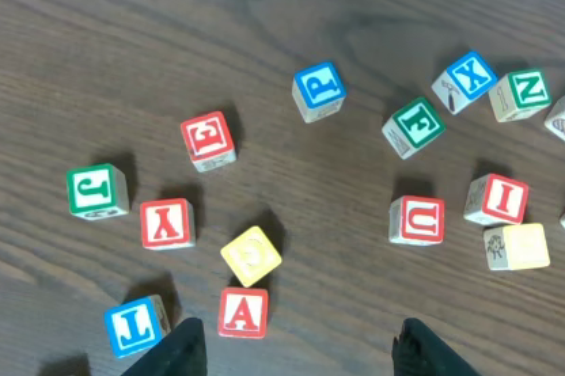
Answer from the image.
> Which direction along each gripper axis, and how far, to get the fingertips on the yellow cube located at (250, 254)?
3.1 cm left, 9.4 cm down and 16.9 cm forward
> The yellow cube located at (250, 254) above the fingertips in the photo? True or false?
true
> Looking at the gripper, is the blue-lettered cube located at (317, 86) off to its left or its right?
right
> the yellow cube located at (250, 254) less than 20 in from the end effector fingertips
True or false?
true
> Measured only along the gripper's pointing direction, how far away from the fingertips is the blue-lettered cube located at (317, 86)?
24.3 cm
